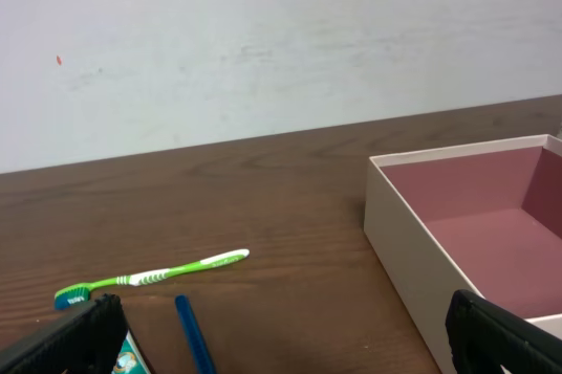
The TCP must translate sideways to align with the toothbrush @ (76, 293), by 0.188 metres to the left.
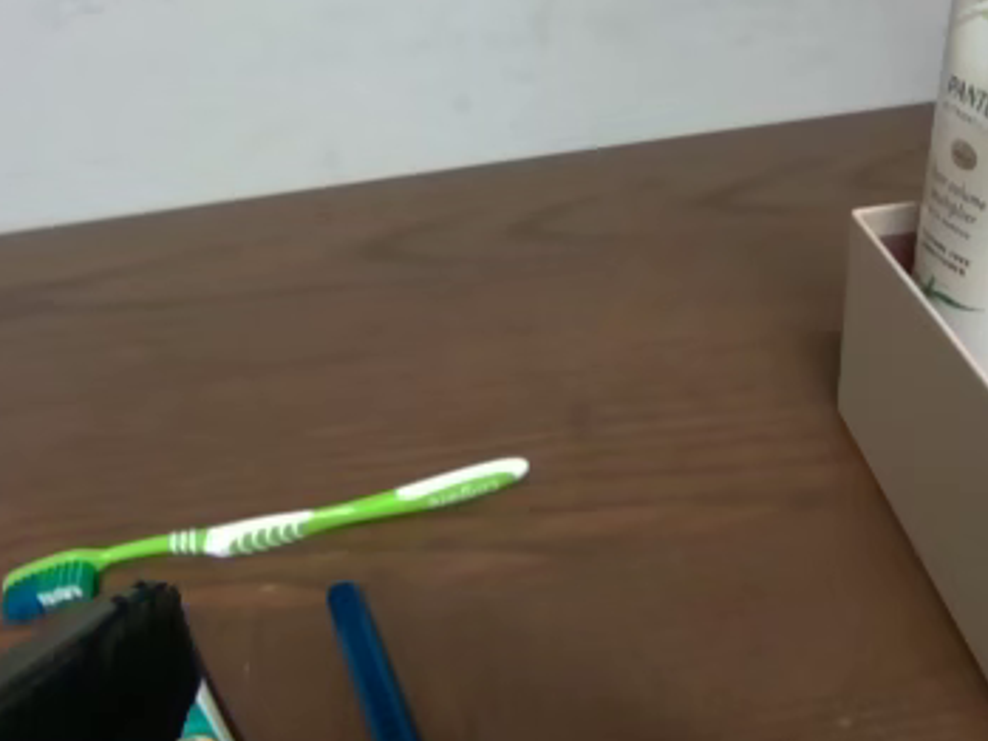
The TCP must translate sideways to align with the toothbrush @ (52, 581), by 0.190 metres to the left.
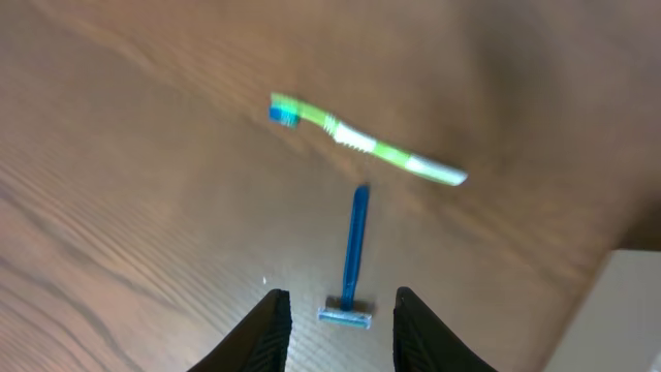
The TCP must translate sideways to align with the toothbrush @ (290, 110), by 0.040 metres to the left.
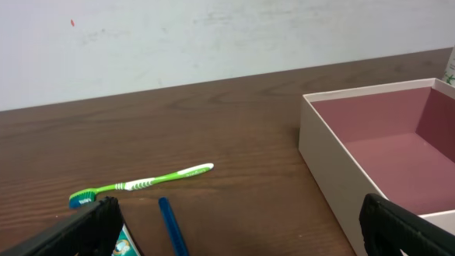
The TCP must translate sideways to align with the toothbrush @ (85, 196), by 0.188 metres to the left.
